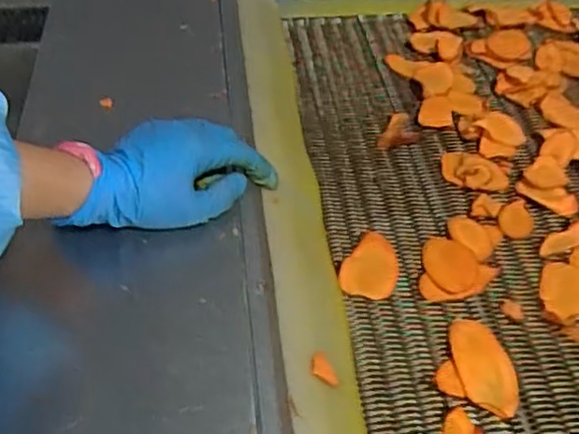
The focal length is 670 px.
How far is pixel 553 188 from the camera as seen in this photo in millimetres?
609

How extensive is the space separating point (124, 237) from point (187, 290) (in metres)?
0.073

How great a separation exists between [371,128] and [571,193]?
0.201 meters

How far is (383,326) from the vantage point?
0.516 metres

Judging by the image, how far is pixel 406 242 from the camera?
57.1 centimetres

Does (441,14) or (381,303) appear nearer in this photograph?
(381,303)

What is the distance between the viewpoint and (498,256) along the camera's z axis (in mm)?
558

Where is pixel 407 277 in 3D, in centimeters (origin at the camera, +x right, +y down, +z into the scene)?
(9.7, 5.0, 54.6)

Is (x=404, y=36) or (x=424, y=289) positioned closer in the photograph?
(x=424, y=289)

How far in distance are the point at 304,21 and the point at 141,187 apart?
17.21 inches

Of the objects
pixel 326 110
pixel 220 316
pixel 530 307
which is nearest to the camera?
pixel 220 316

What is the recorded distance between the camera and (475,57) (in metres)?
0.762

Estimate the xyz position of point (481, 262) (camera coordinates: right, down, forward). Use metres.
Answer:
(0.157, 0.037, 0.545)

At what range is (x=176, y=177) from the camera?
0.506 meters

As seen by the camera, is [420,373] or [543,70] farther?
[543,70]

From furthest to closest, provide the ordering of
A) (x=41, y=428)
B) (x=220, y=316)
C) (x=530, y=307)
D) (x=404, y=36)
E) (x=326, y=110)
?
(x=404, y=36), (x=326, y=110), (x=530, y=307), (x=220, y=316), (x=41, y=428)

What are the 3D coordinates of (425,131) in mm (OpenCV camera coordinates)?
(136, -86, 668)

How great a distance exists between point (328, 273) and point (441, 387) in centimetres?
12.6

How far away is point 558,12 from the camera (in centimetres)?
81.5

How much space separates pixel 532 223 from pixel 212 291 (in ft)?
0.970

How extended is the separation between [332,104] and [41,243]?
0.351m

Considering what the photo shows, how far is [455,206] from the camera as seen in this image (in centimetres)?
60.2

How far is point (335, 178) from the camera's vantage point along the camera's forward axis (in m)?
0.652
